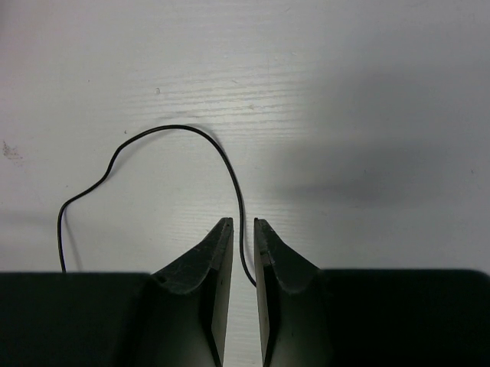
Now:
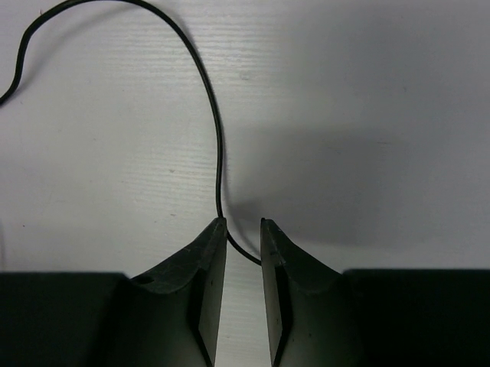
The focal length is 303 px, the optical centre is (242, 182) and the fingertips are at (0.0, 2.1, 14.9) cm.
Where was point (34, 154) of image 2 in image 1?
[112, 221]
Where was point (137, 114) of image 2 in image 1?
[184, 192]
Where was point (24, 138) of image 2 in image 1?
[105, 211]
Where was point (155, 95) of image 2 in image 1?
[197, 180]
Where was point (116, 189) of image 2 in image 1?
[168, 244]
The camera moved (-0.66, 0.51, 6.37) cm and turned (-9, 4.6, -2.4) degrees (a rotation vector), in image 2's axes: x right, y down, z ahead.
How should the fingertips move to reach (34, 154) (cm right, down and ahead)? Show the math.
Match in image 1: (112, 221)
Lens distortion: small
Without the rotation = (112, 221) rotated by (9, -4.6, 2.4) degrees = (82, 168)
Shift in x = 82 - 34 = 48 px
Pixels from centre = 82 - 242 = -160 px
Depth = (focal length * move right - pixels from centre * move ahead) / shift = (303 * (-0.66) - (-160) * 6.37) / 48 = (-199.98 - (-1019.2)) / 48 = 819.22 / 48 = 17.1 cm
Right of the camera: about -11.9 cm
Down from the camera: about -1.6 cm
From the fingertips = (right, down, depth) - fingertips = (-11.9, -1.6, 17.1) - (0.0, 2.1, 14.9) = (-11.9, -3.7, 2.2) cm
Between the fingers? no
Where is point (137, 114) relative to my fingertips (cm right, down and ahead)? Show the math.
Match in image 1: (184, 192)
Lens distortion: small
Without the rotation = (184, 192) rotated by (9, -4.6, 2.4) degrees = (158, 141)
Shift in y = 141 - 114 = 27 px
Pixels from centre = 141 - 182 = -41 px
Depth = (focal length * move down - pixels from centre * move ahead) / shift = (303 * 0.51 - (-41) * 6.37) / 27 = (154.53 - (-261.17)) / 27 = 415.7 / 27 = 15.4 cm
Right of the camera = (x - centre x) * depth / focal length = (137 - 242) * 15.4 / 303 = -5.3 cm
Down from the camera = (y - centre y) * depth / focal length = (114 - 182) * 15.4 / 303 = -3.5 cm
From the fingertips = (right, down, depth) - fingertips = (-5.3, -3.5, 15.4) - (0.0, 2.1, 14.9) = (-5.3, -5.6, 0.5) cm
Between the fingers? no
